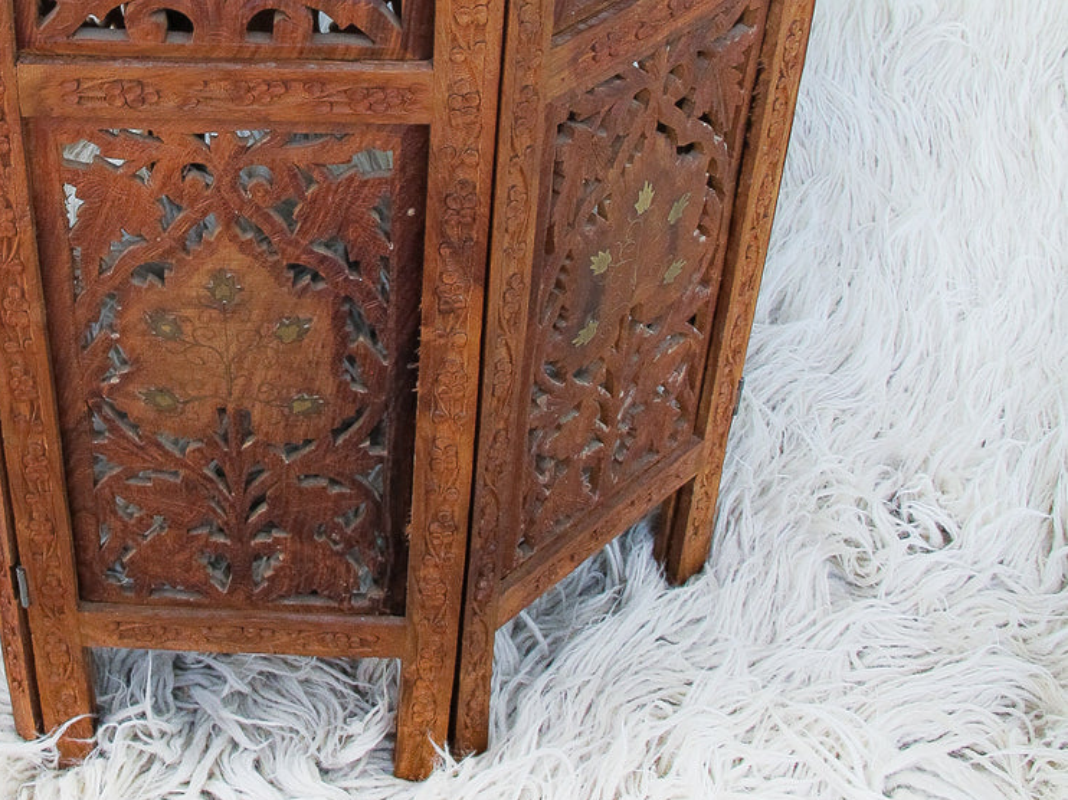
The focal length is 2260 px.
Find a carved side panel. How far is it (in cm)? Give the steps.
Position in the image: (632, 266)
Opposite edges: (543, 548), (729, 5)
Span in pixels = sqrt((729 - 543)^2 + (548 - 5)^2) = 574 px
True span: about 27.7 cm
Distance from the camera = focal length * true span / span in pixels = 2260 * 27.7 / 574 = 109.1 cm
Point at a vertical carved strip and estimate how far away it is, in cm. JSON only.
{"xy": [456, 164], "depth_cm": 96.3}
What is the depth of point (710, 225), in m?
1.126
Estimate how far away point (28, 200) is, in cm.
98.3
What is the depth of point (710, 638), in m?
1.206
